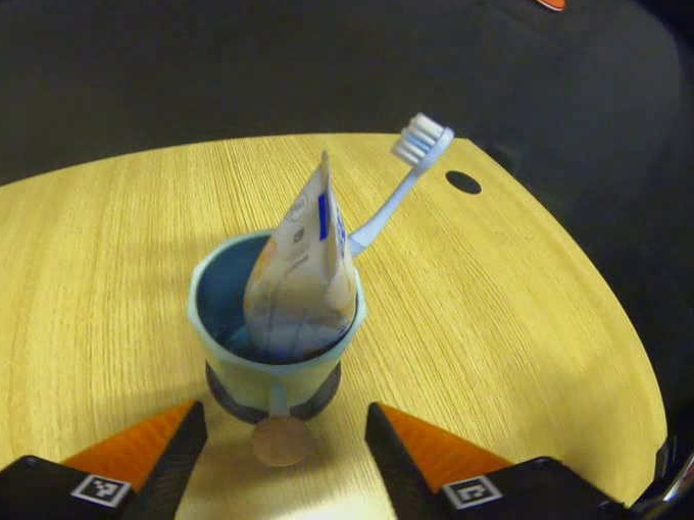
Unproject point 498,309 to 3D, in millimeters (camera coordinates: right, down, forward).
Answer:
(141, 49, 275)

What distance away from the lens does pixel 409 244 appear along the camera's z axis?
0.304 metres

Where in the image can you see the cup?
(275,349)

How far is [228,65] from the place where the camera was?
0.867 feet

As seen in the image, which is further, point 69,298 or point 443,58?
point 443,58

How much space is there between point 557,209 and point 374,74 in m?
0.460

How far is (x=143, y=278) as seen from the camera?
219 millimetres

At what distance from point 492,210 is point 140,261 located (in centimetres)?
38.8

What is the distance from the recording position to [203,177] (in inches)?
12.14

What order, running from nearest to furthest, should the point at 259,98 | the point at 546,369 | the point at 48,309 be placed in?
1. the point at 48,309
2. the point at 546,369
3. the point at 259,98

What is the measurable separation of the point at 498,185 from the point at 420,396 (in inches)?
14.06

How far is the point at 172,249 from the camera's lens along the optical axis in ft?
0.804

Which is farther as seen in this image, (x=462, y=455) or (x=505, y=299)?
(x=505, y=299)

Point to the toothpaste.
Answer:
[302,282]

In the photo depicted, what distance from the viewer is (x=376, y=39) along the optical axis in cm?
28.7

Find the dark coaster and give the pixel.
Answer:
(324, 396)

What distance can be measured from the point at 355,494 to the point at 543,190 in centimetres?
65.5

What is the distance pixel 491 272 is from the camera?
0.303 m

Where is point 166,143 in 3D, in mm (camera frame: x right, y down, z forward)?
(-205, -162, 321)

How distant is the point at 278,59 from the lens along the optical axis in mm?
280

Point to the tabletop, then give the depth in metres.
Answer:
(42, 308), 0.178 metres
